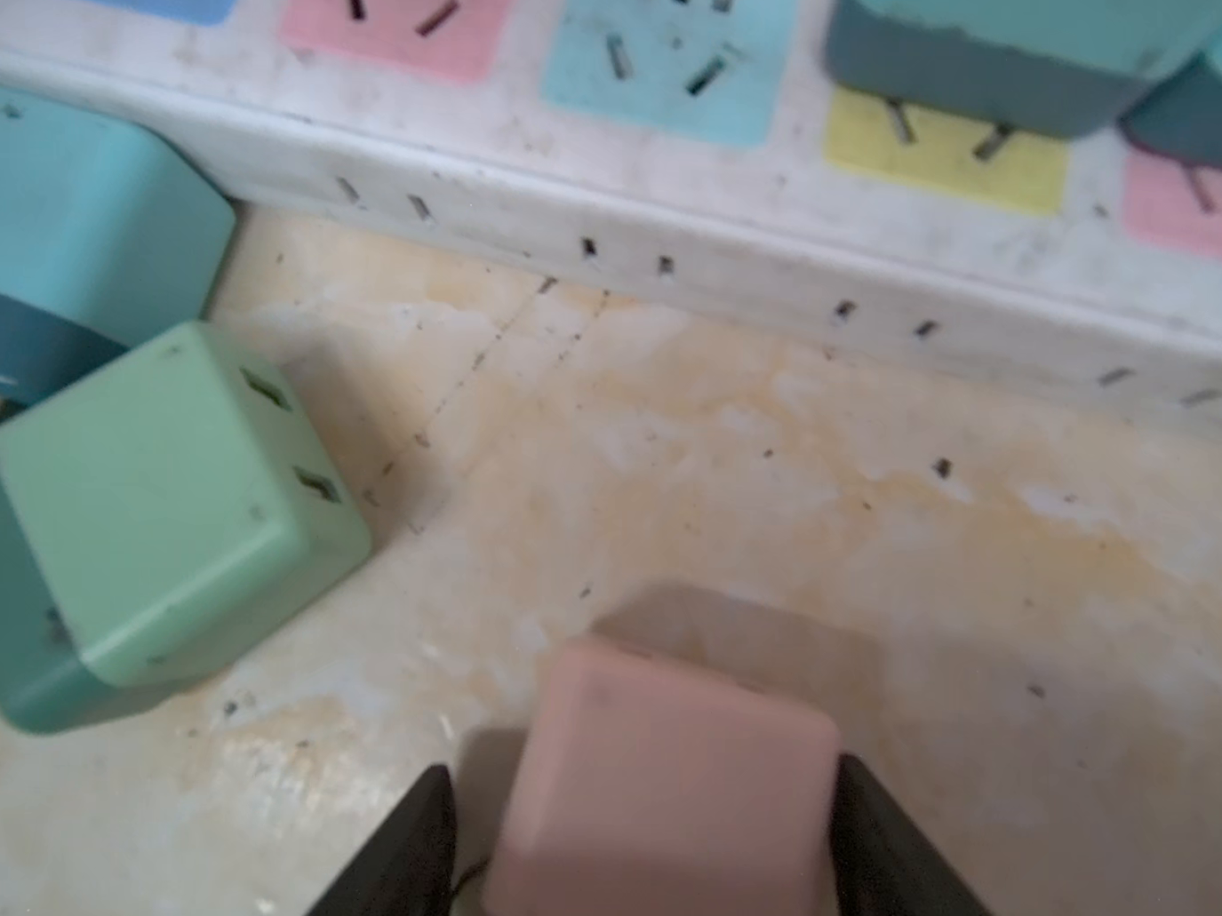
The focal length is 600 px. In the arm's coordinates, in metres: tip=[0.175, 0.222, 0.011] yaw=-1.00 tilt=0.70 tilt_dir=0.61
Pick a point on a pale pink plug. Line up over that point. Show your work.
Pale pink plug: pixel (670, 800)
Going straight down, the gripper lands at: (632, 807)
Offset right in the picture ~ 0.005 m
Offset up in the picture ~ 0.006 m
Picture right, in the arm's axes = (cos(yaw), sin(yaw)) = (cos(-1.00), sin(-1.00)) = (0.540, -0.841)
Picture up, in the arm's axes = (-sin(yaw), cos(yaw)) = (0.841, 0.540)
Move = offset right * picture right + offset up * picture up = 0.005 * (0.540, -0.841) + 0.006 * (0.841, 0.540) = (0.008, -0.001) m
Goal = tip + move = (0.175, 0.222) + (0.008, -0.001) = (0.183, 0.221) m
Length of the move = sqrt(0.008**2 + (-0.001)**2) = 0.008 m
Lined up before the move (within 0.02 m)? 0.008 < 0.02, so yes
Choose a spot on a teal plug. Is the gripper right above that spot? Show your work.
Teal plug: pixel (19, 221)
Going straight down, the gripper lands at: (632, 807)
Offset right in the picture ~ -0.093 m
Offset up in the picture ~ 0.081 m
Picture right, in the arm's axes = (cos(yaw), sin(yaw)) = (cos(-1.00), sin(-1.00)) = (0.540, -0.841)
Picture up, in the arm's axes = (-sin(yaw), cos(yaw)) = (0.841, 0.540)
Move = offset right * picture right + offset up * picture up = -0.093 * (0.540, -0.841) + 0.081 * (0.841, 0.540) = (0.018, 0.122) m
Goal = tip + move = (0.175, 0.222) + (0.018, 0.122) = (0.193, 0.344) m
Length of the move = sqrt(0.018**2 + 0.122**2) = 0.123 m
Lined up (within 0.02 m)? 0.123 >= 0.02, so no
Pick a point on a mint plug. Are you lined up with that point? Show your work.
Mint plug: pixel (155, 516)
Going straight down, the gripper lands at: (632, 807)
Offset right in the picture ~ -0.065 m
Offset up in the picture ~ 0.039 m
Picture right, in the arm's axes = (cos(yaw), sin(yaw)) = (cos(-1.00), sin(-1.00)) = (0.540, -0.841)
Picture up, in the arm's axes = (-sin(yaw), cos(yaw)) = (0.841, 0.540)
Move = offset right * picture right + offset up * picture up = -0.065 * (0.540, -0.841) + 0.039 * (0.841, 0.540) = (-0.002, 0.076) m
Goal = tip + move = (0.175, 0.222) + (-0.002, 0.076) = (0.173, 0.298) m
Length of the move = sqrt((-0.002)**2 + 0.076**2) = 0.076 m
Lined up (within 0.02 m)? 0.076 >= 0.02, so no
